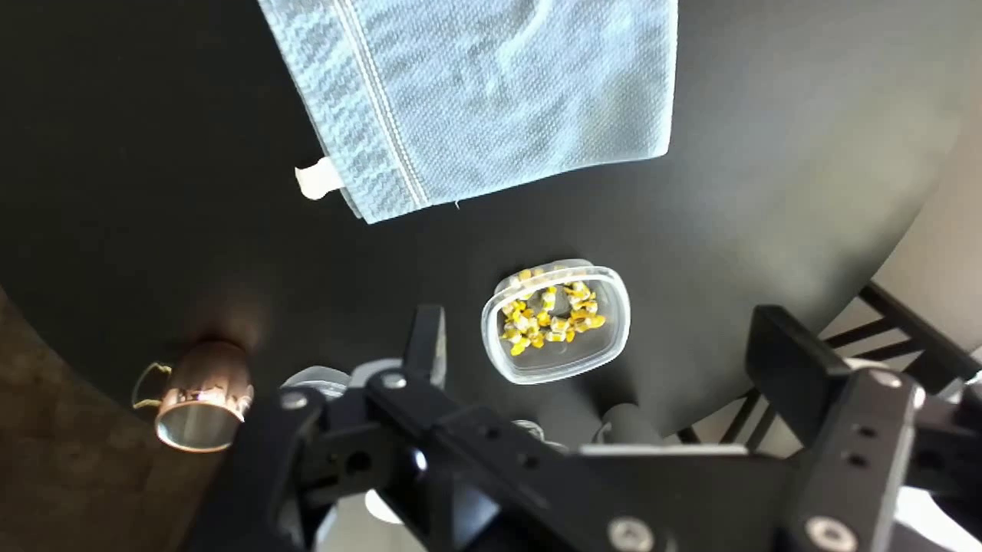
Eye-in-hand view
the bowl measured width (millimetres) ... 189
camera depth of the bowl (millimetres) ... 750
